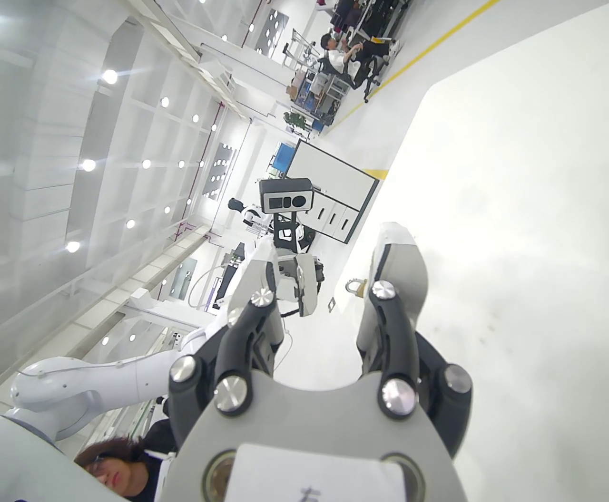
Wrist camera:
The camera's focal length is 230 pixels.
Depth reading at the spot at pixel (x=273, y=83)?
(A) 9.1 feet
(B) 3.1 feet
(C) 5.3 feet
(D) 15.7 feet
(D)
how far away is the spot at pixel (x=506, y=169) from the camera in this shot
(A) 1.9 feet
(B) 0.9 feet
(B)
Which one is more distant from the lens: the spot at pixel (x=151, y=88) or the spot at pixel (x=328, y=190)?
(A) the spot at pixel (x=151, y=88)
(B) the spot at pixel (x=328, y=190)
(A)
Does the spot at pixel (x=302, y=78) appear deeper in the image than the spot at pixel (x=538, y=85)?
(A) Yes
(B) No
(A)
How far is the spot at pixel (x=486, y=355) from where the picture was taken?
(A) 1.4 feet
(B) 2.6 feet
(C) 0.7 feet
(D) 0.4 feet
(C)
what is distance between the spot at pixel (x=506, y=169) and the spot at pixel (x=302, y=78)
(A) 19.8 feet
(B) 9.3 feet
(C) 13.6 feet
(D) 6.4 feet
(A)
